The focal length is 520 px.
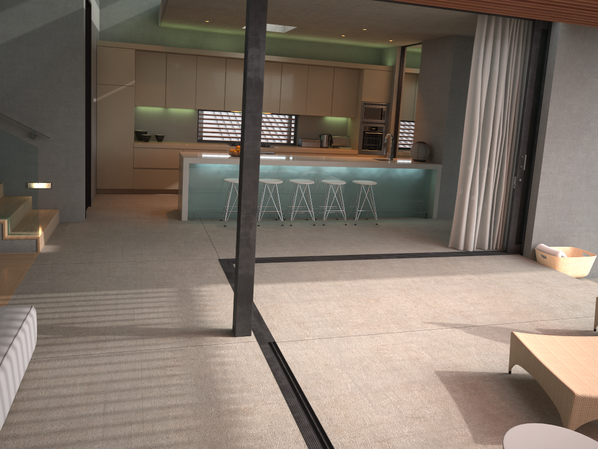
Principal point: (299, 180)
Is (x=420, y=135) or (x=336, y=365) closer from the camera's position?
(x=336, y=365)

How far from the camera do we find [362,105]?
1003cm

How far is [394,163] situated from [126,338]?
17.8ft

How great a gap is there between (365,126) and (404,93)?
1176 millimetres

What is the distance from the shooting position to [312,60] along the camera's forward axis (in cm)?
959

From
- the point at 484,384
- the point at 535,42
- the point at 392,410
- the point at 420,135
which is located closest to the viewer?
the point at 392,410

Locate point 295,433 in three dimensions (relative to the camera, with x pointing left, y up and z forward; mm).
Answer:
(17, -1332, 2727)

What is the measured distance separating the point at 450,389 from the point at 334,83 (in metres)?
7.47

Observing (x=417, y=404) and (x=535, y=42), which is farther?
(x=535, y=42)

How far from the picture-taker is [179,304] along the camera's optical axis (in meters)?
4.34

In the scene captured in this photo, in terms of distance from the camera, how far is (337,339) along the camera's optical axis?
390 centimetres

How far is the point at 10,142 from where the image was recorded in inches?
210

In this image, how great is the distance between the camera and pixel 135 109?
30.9 feet

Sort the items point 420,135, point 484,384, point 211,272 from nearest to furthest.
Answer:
1. point 484,384
2. point 211,272
3. point 420,135

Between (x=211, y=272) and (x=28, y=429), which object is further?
(x=211, y=272)

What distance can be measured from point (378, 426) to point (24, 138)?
5717 mm

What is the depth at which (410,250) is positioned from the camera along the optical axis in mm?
6473

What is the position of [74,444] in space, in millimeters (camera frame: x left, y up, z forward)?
(1107, -1294, 2544)

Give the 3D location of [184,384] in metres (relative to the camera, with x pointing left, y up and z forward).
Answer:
(0.69, -1.23, 3.13)

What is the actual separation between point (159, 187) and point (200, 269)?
4.21 meters

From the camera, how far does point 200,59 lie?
922 cm

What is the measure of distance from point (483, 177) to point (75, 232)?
513 cm

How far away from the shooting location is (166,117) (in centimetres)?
959
